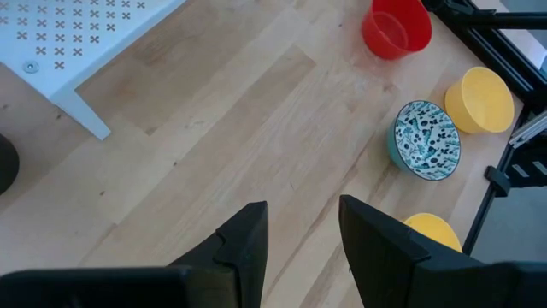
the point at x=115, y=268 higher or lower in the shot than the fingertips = lower
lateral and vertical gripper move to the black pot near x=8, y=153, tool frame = 27.2 cm left, then 3.3 cm down
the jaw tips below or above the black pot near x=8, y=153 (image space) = below
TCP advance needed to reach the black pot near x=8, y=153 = 15.6 cm
